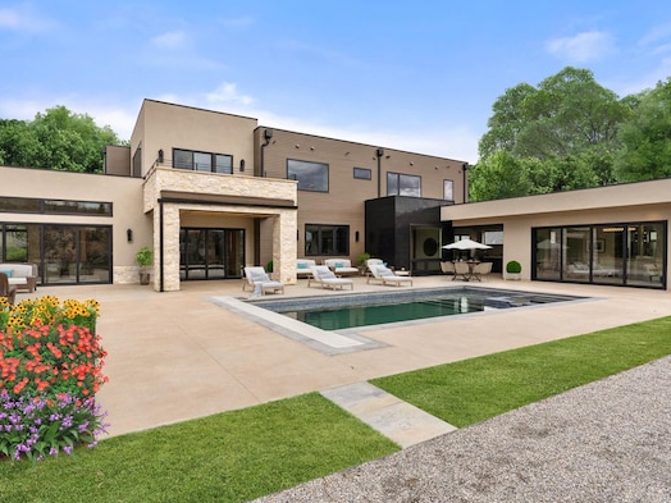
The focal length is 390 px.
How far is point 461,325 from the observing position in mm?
7977

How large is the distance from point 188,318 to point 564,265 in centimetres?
1576

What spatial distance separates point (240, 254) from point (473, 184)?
20.8 meters

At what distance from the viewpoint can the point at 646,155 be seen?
3001cm

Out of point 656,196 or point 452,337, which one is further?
point 656,196

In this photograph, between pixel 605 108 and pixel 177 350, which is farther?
pixel 605 108

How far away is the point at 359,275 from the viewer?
67.3 feet

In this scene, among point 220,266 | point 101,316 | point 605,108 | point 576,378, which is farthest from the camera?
point 605,108

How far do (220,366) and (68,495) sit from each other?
2.80 meters

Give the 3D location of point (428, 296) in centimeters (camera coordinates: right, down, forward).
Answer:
(331, 163, 1440)

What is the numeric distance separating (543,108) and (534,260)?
3306 centimetres

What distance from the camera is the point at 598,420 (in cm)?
370

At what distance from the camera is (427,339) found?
22.1 feet

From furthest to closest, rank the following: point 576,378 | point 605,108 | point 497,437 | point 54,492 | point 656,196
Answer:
point 605,108
point 656,196
point 576,378
point 497,437
point 54,492

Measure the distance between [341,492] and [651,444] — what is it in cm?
260

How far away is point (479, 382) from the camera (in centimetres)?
463

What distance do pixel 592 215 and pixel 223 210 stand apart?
48.1 ft

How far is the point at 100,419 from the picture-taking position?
3251mm

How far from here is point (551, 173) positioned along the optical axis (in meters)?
33.9

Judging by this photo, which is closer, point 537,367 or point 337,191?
point 537,367

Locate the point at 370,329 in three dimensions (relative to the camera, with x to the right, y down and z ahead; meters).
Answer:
(0.64, 1.47, 7.43)

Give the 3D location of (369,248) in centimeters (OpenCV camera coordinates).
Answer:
(179, -12, 2157)

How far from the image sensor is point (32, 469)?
101 inches
